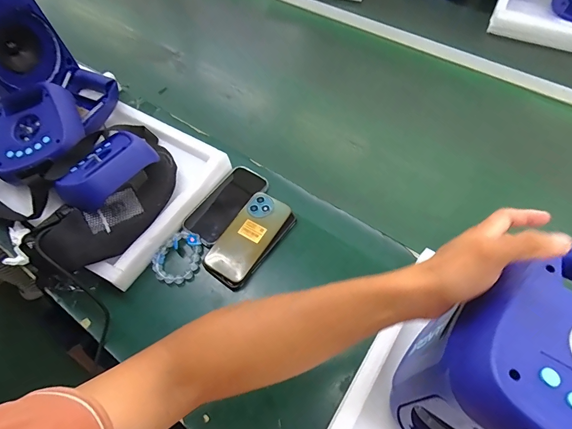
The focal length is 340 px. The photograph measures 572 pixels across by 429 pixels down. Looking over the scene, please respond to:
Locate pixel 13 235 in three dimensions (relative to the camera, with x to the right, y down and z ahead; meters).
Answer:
(-0.467, 0.037, 0.583)

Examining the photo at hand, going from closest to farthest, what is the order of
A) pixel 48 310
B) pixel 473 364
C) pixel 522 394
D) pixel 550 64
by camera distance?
1. pixel 522 394
2. pixel 473 364
3. pixel 550 64
4. pixel 48 310

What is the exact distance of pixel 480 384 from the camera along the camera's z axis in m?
0.232

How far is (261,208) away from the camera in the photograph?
0.581 meters

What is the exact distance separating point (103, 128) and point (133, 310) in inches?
12.99

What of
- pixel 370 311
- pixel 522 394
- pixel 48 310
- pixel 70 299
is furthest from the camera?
pixel 48 310

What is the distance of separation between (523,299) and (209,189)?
484mm

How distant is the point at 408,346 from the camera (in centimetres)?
42.6

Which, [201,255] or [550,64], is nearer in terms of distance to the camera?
[201,255]

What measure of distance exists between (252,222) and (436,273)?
35.0 cm

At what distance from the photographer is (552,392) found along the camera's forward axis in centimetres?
22.1

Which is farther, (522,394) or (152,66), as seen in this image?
(152,66)

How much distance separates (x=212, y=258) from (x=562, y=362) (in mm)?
439

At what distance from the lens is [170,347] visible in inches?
11.97

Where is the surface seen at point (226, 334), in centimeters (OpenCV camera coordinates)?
(-5.2, 10.7, 30.0)

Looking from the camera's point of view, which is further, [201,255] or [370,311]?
[201,255]

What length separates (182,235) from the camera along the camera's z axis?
22.22 inches

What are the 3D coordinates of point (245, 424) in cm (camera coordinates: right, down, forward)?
(-5.2, 27.2, 43.9)

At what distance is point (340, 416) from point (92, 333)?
1.221ft

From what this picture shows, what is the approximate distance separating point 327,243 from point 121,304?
343 millimetres

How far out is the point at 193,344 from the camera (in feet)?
0.982

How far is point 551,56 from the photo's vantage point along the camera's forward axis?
84.5 centimetres

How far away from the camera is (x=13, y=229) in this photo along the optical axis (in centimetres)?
58.6
